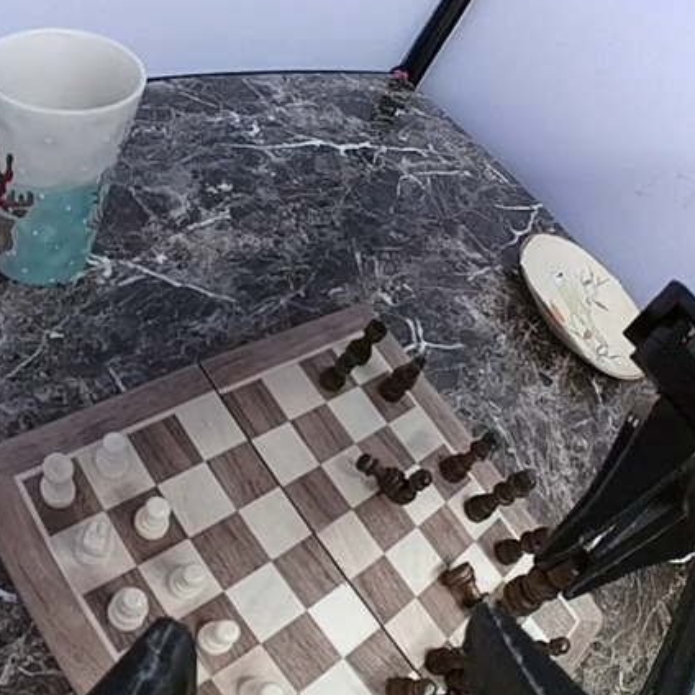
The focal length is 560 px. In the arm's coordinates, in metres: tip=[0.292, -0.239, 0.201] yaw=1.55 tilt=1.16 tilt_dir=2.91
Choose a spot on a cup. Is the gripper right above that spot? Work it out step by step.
Cup: pixel (58, 90)
Spot straight below the gripper: (164, 692)
Gap right in the image: about -0.136 m
Gap up in the image: about 0.283 m
Image right, in the arm's axes = (cos(yaw), sin(yaw)) = (cos(1.55), sin(1.55)) = (0.021, 1.000)
Image up, in the arm's axes = (-sin(yaw), cos(yaw)) = (-1.000, 0.021)
Move = gap right * image right + gap up * image up = -0.136 * (0.021, 1.000) + 0.283 * (-1.000, 0.021) = (-0.286, -0.130) m
Target = tip + move = (0.292, -0.239) + (-0.286, -0.130) = (0.006, -0.369) m
Length of the move = sqrt((-0.286)^2 + (-0.130)^2) = 0.314 m
Lined up (within 0.02 m)? 0.314 >= 0.02, so no
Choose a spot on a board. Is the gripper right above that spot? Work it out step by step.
Board: pixel (323, 569)
Spot straight below the gripper: (164, 692)
Gap right in the image: about 0.072 m
Gap up in the image: about 0.069 m
Image right, in the arm's axes = (cos(yaw), sin(yaw)) = (cos(1.55), sin(1.55)) = (0.021, 1.000)
Image up, in the arm's axes = (-sin(yaw), cos(yaw)) = (-1.000, 0.021)
Move = gap right * image right + gap up * image up = 0.072 * (0.021, 1.000) + 0.069 * (-1.000, 0.021) = (-0.067, 0.073) m
Target = tip + move = (0.292, -0.239) + (-0.067, 0.073) = (0.225, -0.166) m
Length of the move = sqrt((-0.067)^2 + 0.073^2) = 0.099 m
Lined up (within 0.02 m)? 0.099 >= 0.02, so no
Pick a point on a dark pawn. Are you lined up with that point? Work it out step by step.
Dark pawn: pixel (407, 692)
Spot straight below the gripper: (164, 692)
Gap right in the image: about 0.109 m
Gap up in the image: about 0.002 m
Image right, in the arm's axes = (cos(yaw), sin(yaw)) = (cos(1.55), sin(1.55)) = (0.021, 1.000)
Image up, in the arm's axes = (-sin(yaw), cos(yaw)) = (-1.000, 0.021)
Move = gap right * image right + gap up * image up = 0.109 * (0.021, 1.000) + 0.002 * (-1.000, 0.021) = (0.000, 0.109) m
Target = tip + move = (0.292, -0.239) + (0.000, 0.109) = (0.292, -0.130) m
Length of the move = sqrt(0.000^2 + 0.109^2) = 0.109 m
Lined up (within 0.02 m)? 0.109 >= 0.02, so no
